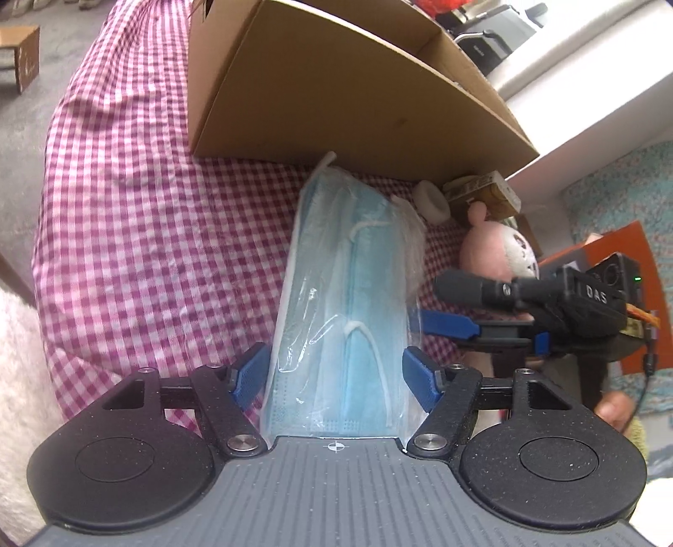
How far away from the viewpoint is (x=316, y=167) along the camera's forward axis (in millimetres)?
214

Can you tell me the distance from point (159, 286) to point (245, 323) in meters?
0.05

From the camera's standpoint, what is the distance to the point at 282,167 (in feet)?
0.69

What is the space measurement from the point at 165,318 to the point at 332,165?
0.521 ft

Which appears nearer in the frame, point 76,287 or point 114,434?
point 114,434

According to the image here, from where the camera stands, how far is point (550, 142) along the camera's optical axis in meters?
0.80

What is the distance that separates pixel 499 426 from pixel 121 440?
85mm

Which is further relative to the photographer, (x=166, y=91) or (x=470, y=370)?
(x=166, y=91)

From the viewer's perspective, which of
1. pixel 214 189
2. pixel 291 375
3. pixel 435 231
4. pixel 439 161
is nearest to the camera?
pixel 291 375

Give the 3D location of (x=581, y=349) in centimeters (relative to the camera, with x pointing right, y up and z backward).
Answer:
(14.7, -4.4, -14.5)

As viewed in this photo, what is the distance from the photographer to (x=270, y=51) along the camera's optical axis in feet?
0.38

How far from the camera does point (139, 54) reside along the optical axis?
0.556 feet

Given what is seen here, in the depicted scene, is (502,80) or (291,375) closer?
(291,375)

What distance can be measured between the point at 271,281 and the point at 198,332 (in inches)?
2.01

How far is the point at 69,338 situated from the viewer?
9.8cm

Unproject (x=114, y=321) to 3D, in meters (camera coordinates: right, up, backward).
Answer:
(-0.101, -0.020, -0.116)

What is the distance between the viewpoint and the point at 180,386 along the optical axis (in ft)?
0.27

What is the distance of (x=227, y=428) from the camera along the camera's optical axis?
63 millimetres

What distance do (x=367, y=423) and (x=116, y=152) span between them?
20.7cm

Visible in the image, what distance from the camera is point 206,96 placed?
137 millimetres

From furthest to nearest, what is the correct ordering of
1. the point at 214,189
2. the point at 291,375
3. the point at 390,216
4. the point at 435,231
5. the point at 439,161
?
the point at 435,231 > the point at 439,161 > the point at 390,216 > the point at 214,189 > the point at 291,375

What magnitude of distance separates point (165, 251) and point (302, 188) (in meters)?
0.10

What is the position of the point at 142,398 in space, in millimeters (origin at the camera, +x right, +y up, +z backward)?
(-58, -36, -76)
